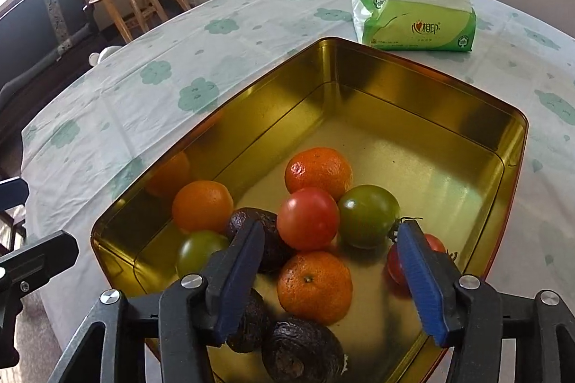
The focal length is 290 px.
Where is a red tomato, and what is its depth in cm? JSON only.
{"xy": [308, 218], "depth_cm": 13.9}
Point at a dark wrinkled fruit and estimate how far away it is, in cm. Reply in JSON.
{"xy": [302, 354], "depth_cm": 10.5}
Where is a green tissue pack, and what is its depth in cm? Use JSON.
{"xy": [405, 8], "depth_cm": 27.2}
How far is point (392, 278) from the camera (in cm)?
15.3
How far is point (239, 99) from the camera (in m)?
0.190
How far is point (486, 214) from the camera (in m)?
0.175
